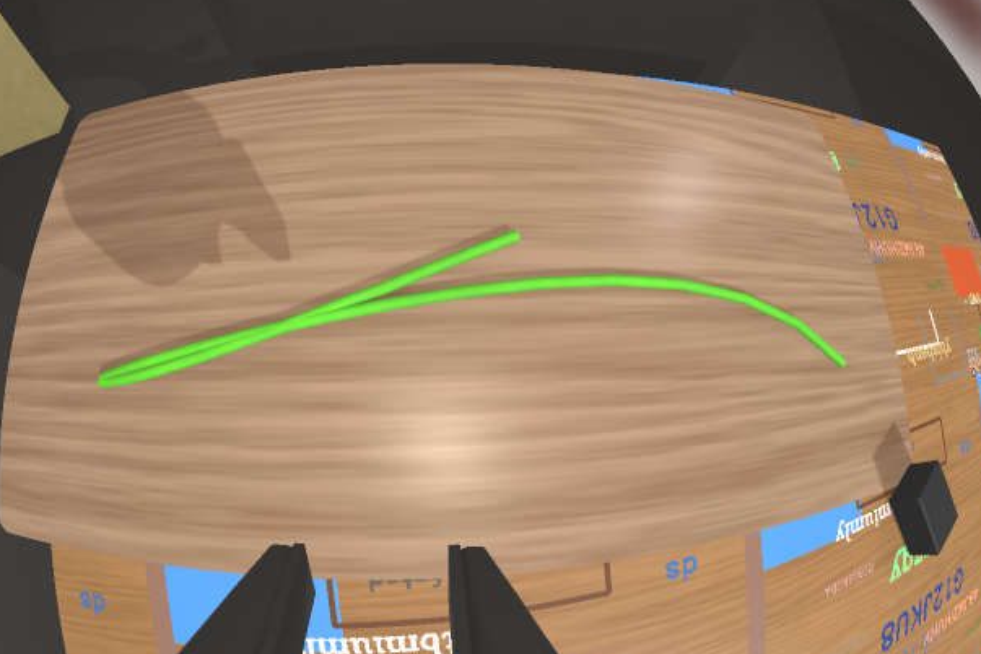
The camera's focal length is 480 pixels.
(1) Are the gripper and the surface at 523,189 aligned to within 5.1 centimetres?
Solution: no
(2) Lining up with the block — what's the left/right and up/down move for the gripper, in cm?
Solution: 28.2 centimetres right and 6.9 centimetres down
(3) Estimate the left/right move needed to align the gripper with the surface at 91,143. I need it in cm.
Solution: 20.9 centimetres left
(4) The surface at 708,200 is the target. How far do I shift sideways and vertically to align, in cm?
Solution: 16.9 centimetres right and 7.1 centimetres up
